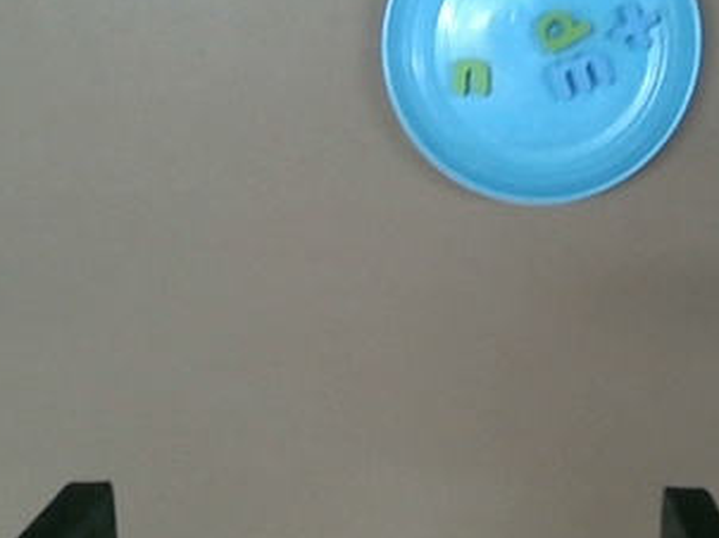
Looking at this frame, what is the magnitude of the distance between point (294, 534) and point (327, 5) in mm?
378

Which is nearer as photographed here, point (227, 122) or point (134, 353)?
point (227, 122)

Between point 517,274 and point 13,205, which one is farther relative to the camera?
point 13,205

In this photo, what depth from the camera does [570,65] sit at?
0.57 m

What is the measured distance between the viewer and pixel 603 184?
0.57 meters

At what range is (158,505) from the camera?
709 mm

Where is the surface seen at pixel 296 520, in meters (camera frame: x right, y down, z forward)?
(-0.044, 0.181, 0.692)

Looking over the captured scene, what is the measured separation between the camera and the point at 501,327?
630mm

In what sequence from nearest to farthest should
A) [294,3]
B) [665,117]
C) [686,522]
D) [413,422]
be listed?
[686,522]
[665,117]
[294,3]
[413,422]

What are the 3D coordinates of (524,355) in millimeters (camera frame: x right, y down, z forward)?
(114, 59, 632)

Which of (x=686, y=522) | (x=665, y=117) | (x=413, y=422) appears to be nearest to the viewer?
(x=686, y=522)

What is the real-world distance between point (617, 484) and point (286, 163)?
0.32 m

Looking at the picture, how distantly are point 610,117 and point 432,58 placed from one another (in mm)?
121

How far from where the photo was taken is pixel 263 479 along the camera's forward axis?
0.69m

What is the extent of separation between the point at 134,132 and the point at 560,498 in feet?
1.28

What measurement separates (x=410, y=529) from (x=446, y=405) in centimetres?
9.8

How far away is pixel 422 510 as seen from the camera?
672 millimetres

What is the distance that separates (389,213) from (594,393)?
18.7 centimetres

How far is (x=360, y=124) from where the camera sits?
61.5cm

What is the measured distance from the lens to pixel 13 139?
0.66 m

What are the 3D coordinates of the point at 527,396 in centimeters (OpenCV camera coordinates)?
(11.6, 8.7, 63.9)

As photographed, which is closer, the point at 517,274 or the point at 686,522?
the point at 686,522

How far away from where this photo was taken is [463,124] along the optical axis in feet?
1.94
